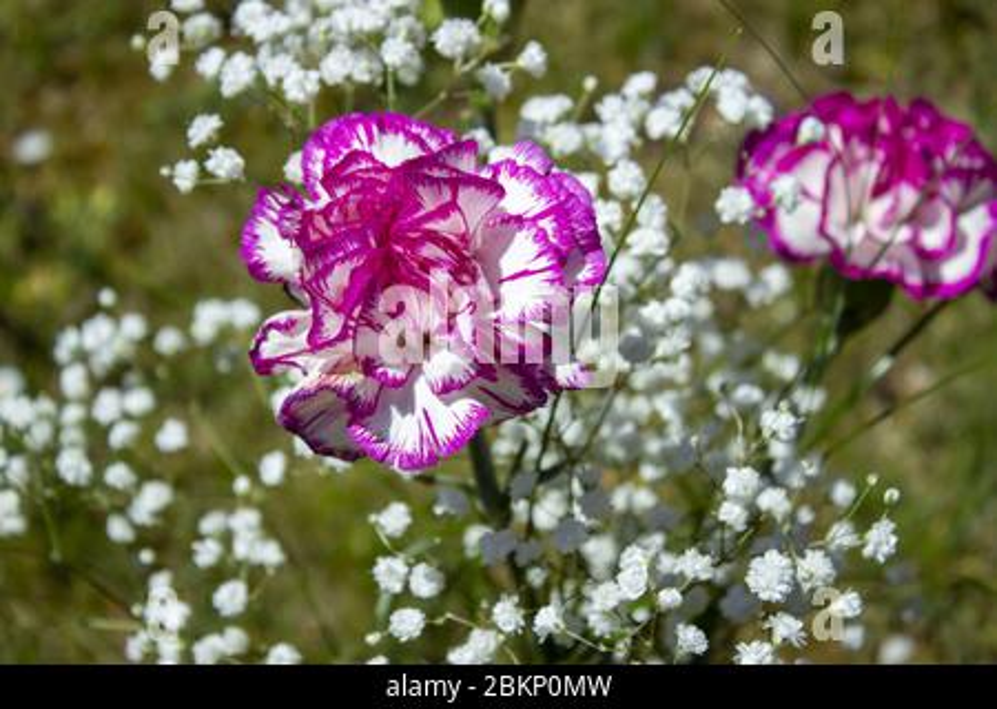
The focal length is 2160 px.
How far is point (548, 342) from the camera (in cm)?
38.7
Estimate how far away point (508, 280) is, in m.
0.382
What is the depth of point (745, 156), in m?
0.462
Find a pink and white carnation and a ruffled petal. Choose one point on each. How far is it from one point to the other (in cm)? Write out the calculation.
Pink and white carnation: pixel (419, 286), depth ≈ 38.0 cm
Ruffled petal: pixel (368, 140), depth ≈ 39.3 cm
Offset across the image ≈ 2.9 cm
Depth offset = 39.3 - 38.0 = 1.3 cm
Distance = sqrt(offset across the image^2 + depth offset^2) = sqrt(2.9^2 + 1.3^2) = 3.2 cm
